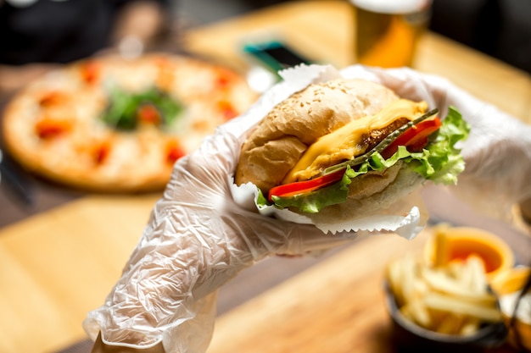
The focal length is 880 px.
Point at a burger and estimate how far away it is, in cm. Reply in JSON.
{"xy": [349, 150], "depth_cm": 50.8}
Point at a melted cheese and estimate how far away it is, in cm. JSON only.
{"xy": [350, 140], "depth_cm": 50.9}
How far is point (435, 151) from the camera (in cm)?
53.3
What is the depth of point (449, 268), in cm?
63.1
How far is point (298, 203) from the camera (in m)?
0.508
